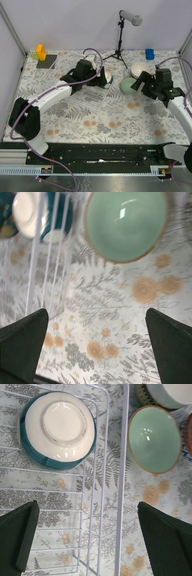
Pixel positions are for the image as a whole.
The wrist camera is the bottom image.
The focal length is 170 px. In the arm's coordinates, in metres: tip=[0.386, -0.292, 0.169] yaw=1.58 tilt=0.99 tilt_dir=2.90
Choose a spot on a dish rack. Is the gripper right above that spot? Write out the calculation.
Dish rack: pixel (122, 464)
Going straight down, the gripper lands at: (55, 498)
Error right in the image: about 0.061 m
Error up in the image: about 0.044 m
Image right, in the arm's axes = (cos(yaw), sin(yaw)) = (cos(1.58), sin(1.58)) = (-0.009, 1.000)
Image up, in the arm's axes = (-sin(yaw), cos(yaw)) = (-1.000, -0.009)
Move = error right * image right + error up * image up = 0.061 * (-0.009, 1.000) + 0.044 * (-1.000, -0.009) = (-0.045, 0.061) m
Goal = tip + move = (0.386, -0.292) + (-0.045, 0.061) = (0.341, -0.231) m
Length of the move = sqrt((-0.045)^2 + 0.061^2) = 0.076 m
Lined up (within 0.02 m)? 0.076 >= 0.02, so no
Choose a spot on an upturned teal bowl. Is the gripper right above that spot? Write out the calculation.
Upturned teal bowl: pixel (57, 430)
Going straight down, the gripper lands at: (55, 498)
Error right in the image: about -0.015 m
Error up in the image: about 0.085 m
Image right, in the arm's axes = (cos(yaw), sin(yaw)) = (cos(1.58), sin(1.58)) = (-0.009, 1.000)
Image up, in the arm's axes = (-sin(yaw), cos(yaw)) = (-1.000, -0.009)
Move = error right * image right + error up * image up = -0.015 * (-0.009, 1.000) + 0.085 * (-1.000, -0.009) = (-0.085, -0.016) m
Goal = tip + move = (0.386, -0.292) + (-0.085, -0.016) = (0.301, -0.308) m
Length of the move = sqrt((-0.085)^2 + (-0.016)^2) = 0.086 m
Lined up (within 0.02 m)? 0.086 >= 0.02, so no
